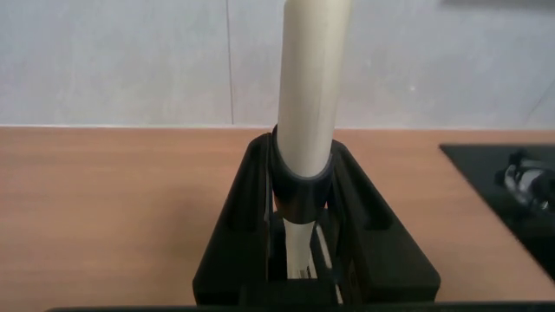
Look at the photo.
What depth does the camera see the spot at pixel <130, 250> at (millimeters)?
roughly 441 millimeters
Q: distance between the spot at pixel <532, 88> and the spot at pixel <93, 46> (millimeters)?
roughly 1166 millimeters
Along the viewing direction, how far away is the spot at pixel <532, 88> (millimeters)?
roughly 815 millimeters
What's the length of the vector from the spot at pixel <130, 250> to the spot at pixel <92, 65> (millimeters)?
roughly 454 millimeters
